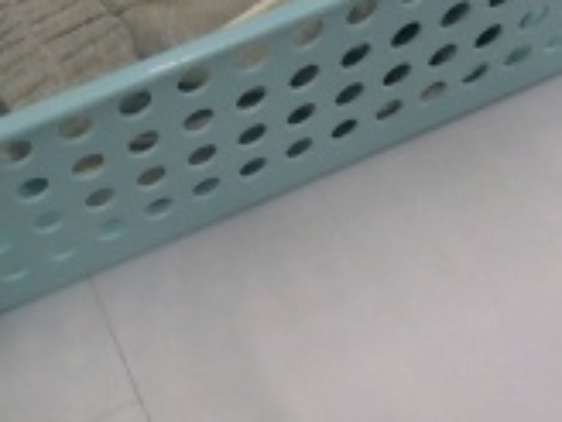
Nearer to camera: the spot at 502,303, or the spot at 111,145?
the spot at 111,145

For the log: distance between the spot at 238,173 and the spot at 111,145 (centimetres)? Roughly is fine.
roughly 5 cm

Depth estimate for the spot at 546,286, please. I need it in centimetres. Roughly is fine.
roughly 22 cm

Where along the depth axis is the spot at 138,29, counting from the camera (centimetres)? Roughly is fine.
roughly 20 cm

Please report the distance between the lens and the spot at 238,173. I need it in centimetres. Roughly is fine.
roughly 21 cm

